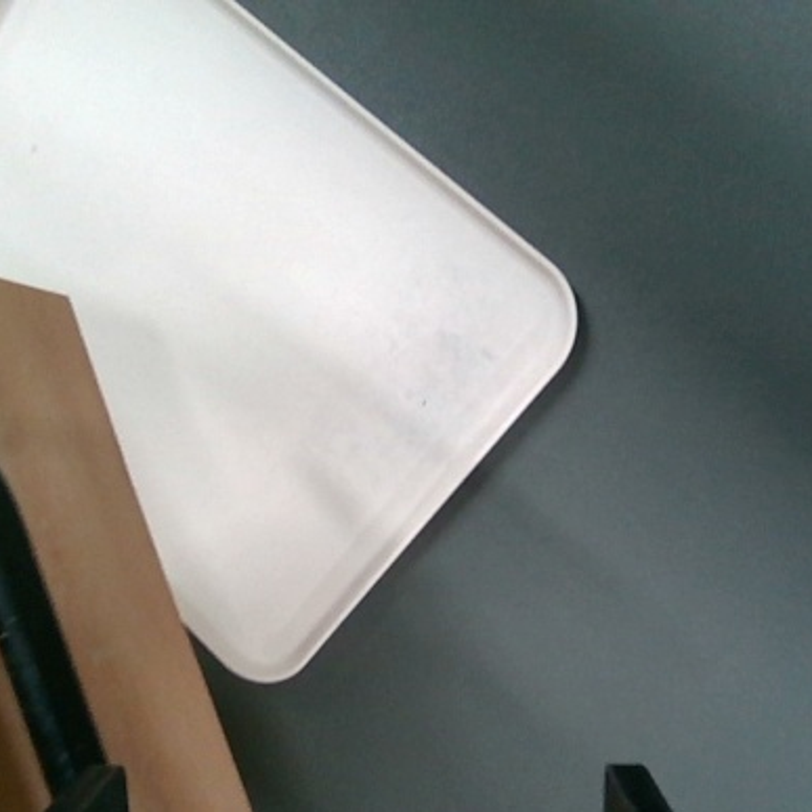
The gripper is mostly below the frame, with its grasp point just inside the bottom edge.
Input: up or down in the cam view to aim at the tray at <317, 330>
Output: Up in the wrist-cam view.
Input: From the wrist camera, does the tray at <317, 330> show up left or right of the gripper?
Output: Left, judging by the image.
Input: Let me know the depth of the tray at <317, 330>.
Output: The depth is 417 mm.
